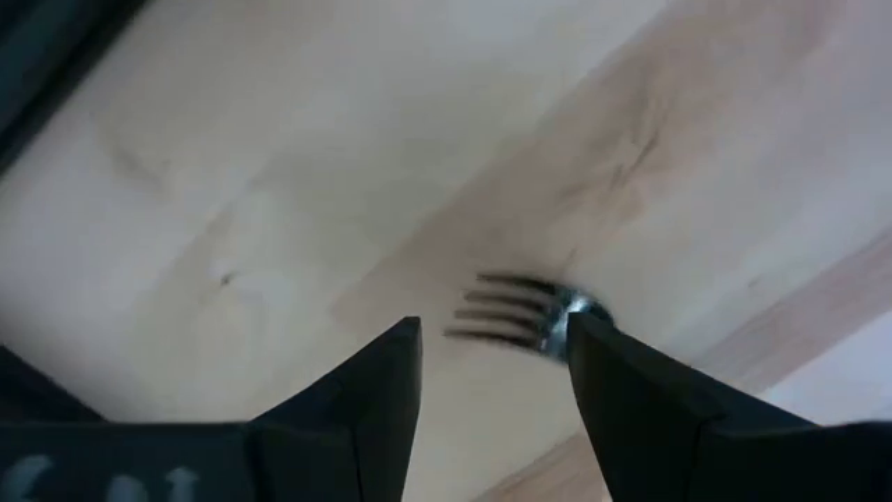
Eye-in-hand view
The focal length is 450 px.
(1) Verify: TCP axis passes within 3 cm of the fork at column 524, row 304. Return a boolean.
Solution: true
